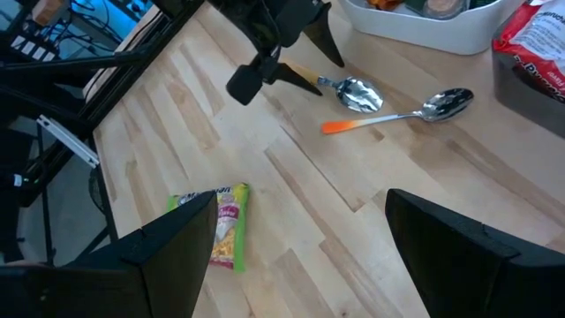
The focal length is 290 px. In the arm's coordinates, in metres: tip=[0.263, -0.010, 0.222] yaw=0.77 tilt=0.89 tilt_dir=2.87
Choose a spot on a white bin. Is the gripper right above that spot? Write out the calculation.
White bin: pixel (460, 35)
Spot straight below the gripper: (413, 245)
Offset right in the picture ≈ 0.084 m
Offset up in the picture ≈ 0.200 m
Picture right, in the arm's axes = (cos(yaw), sin(yaw)) = (cos(0.77), sin(0.77)) = (0.718, 0.696)
Picture up, in the arm's axes = (-sin(yaw), cos(yaw)) = (-0.696, 0.718)
Move = offset right × picture right + offset up × picture up = 0.084 × (0.718, 0.696) + 0.200 × (-0.696, 0.718) = (-0.079, 0.202) m
New position = tip + move = (0.263, -0.010) + (-0.079, 0.202) = (0.184, 0.192) m
Distance to move = √((-0.079)² + 0.202²) = 0.217 m
Lined up (within 0.02 m)? 0.217 ≥ 0.02, so no
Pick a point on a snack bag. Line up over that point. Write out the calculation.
Snack bag: pixel (226, 257)
Spot straight below the gripper: (413, 245)
Offset right in the picture ≈ -0.201 m
Offset up in the picture ≈ -0.008 m
Picture right, in the arm's axes = (cos(yaw), sin(yaw)) = (cos(0.77), sin(0.77)) = (0.718, 0.696)
Picture up, in the arm's axes = (-sin(yaw), cos(yaw)) = (-0.696, 0.718)
Move = offset right × picture right + offset up × picture up = -0.201 × (0.718, 0.696) + (-0.008) × (-0.696, 0.718) = (-0.139, -0.146) m
New position = tip + move = (0.263, -0.010) + (-0.139, -0.146) = (0.124, -0.156) m
Distance to move = √((-0.139)² + (-0.146)²) = 0.202 m
Lined up already (within 0.02 m)? 0.202 ≥ 0.02, so no
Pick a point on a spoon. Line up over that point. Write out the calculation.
Spoon: pixel (450, 102)
Spot straight below the gripper: (413, 245)
Offset right in the picture ≈ 0.062 m
Offset up in the picture ≈ 0.140 m
Picture right, in the arm's axes = (cos(yaw), sin(yaw)) = (cos(0.77), sin(0.77)) = (0.718, 0.696)
Picture up, in the arm's axes = (-sin(yaw), cos(yaw)) = (-0.696, 0.718)
Move = offset right × picture right + offset up × picture up = 0.062 × (0.718, 0.696) + 0.140 × (-0.696, 0.718) = (-0.053, 0.144) m
New position = tip + move = (0.263, -0.010) + (-0.053, 0.144) = (0.210, 0.134) m
Distance to move = √((-0.053)² + 0.144²) = 0.153 m
Lined up already (within 0.02 m)? 0.153 ≥ 0.02, so no
